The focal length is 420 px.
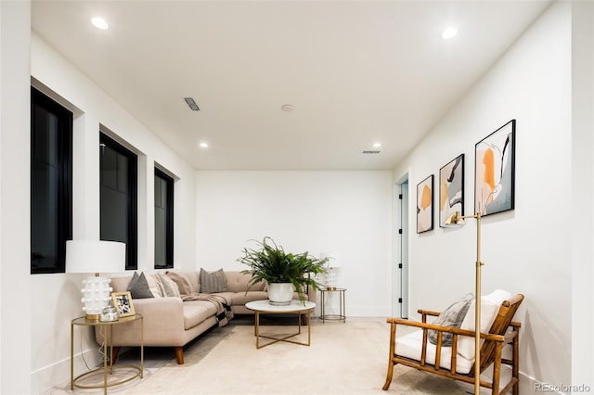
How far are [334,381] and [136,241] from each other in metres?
2.91

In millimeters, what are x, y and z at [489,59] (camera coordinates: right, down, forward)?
(1490, -1066, 3254)

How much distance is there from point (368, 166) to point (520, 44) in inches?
175

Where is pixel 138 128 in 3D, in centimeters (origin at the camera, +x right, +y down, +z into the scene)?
(-185, -81, 492)

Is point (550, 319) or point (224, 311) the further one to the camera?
point (224, 311)

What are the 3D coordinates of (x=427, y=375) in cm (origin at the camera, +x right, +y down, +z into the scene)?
(110, 151, 355)

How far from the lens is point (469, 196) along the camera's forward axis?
3.76 m

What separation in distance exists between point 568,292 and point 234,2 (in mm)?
2553

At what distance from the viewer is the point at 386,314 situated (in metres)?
7.38

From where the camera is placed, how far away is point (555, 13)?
250 centimetres

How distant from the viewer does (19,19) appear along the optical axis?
204cm

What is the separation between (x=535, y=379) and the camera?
268 centimetres

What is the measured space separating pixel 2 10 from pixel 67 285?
2191 millimetres

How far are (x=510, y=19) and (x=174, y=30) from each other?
2.21m

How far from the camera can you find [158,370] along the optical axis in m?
3.76

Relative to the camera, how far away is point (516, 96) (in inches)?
117

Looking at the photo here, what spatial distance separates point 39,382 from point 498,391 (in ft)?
10.3

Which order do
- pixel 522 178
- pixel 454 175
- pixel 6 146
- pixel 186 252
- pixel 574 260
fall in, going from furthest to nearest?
pixel 186 252, pixel 454 175, pixel 522 178, pixel 574 260, pixel 6 146

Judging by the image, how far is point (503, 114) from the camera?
3.16 metres

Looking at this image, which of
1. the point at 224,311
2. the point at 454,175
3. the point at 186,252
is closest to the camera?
the point at 454,175

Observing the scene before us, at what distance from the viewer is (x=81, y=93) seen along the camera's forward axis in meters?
3.60

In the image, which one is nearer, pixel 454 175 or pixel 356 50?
pixel 356 50

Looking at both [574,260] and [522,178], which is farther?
[522,178]
